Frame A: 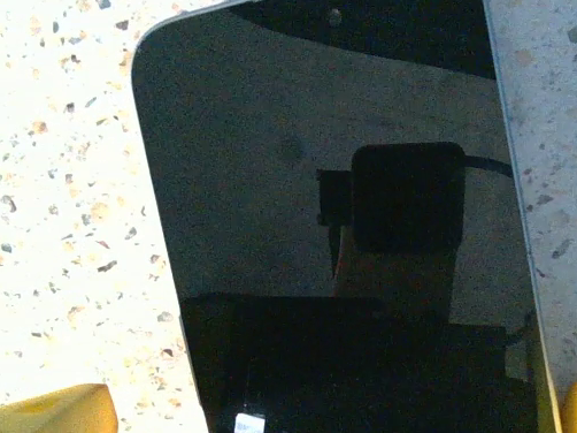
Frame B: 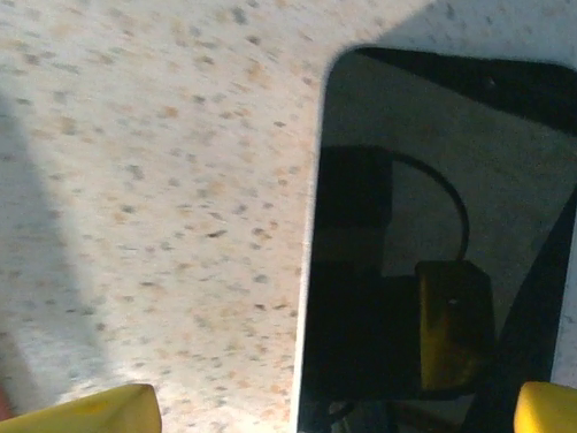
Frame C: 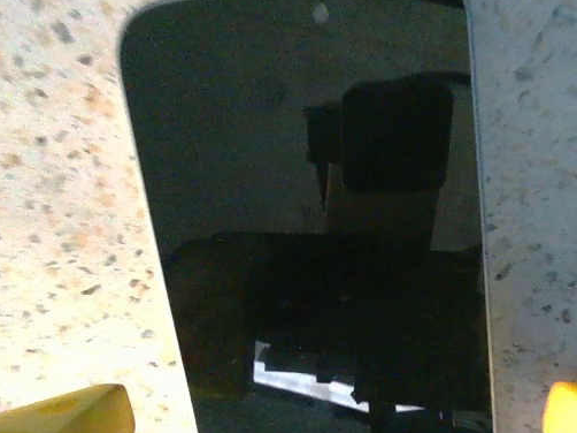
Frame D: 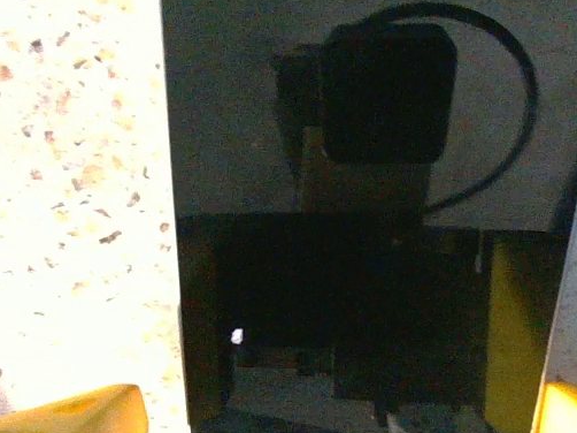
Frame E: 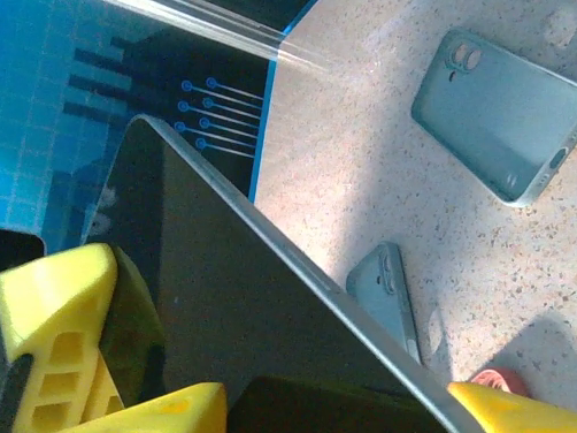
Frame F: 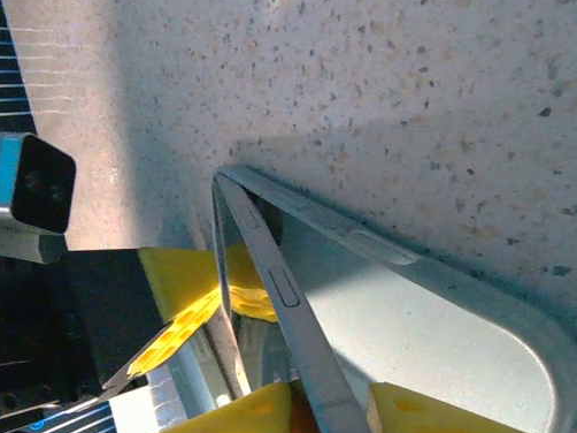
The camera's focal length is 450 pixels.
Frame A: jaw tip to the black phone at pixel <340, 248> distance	3 centimeters.
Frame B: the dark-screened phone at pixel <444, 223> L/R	Right.
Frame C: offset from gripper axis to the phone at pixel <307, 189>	Left: 1 centimeter, up: 4 centimeters.
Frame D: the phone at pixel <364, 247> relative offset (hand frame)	Right: 1 centimeter, up: 3 centimeters, forward: 1 centimeter.
